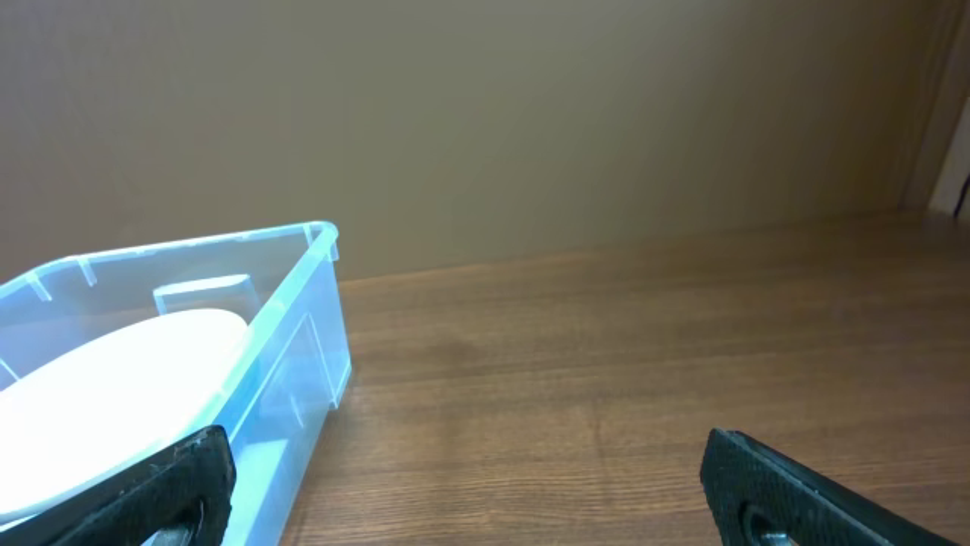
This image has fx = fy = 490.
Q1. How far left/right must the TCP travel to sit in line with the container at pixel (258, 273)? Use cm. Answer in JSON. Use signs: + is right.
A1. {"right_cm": -20.0}

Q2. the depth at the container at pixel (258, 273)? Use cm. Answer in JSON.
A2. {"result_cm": 43.7}

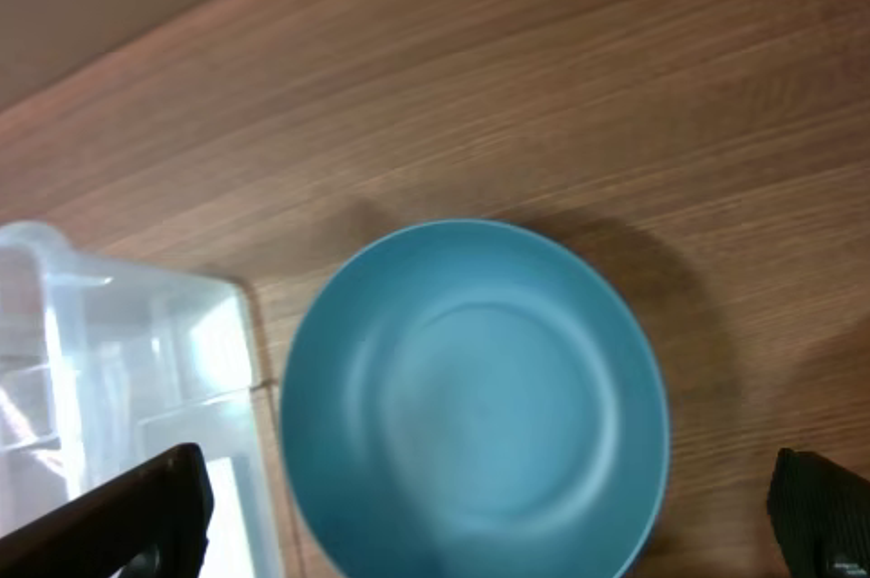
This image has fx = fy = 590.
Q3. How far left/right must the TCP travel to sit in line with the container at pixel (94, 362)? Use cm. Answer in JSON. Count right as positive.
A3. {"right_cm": -18.5}

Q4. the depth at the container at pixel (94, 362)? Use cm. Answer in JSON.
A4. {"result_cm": 26.1}

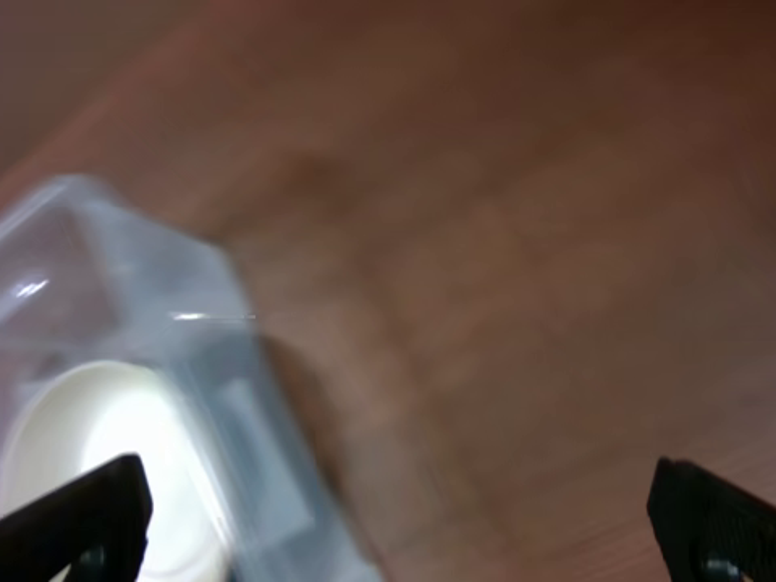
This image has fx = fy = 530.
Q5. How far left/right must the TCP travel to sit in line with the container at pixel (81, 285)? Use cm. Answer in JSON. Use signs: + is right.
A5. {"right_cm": -24.1}

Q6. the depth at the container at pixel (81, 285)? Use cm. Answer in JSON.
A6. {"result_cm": 37.6}

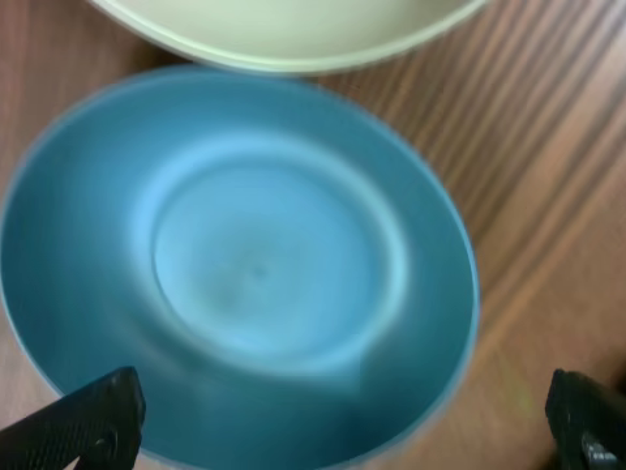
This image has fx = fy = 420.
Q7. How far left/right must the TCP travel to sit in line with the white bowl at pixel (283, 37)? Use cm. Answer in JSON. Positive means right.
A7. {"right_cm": -3.1}

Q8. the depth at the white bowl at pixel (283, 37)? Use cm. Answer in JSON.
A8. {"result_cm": 17.3}

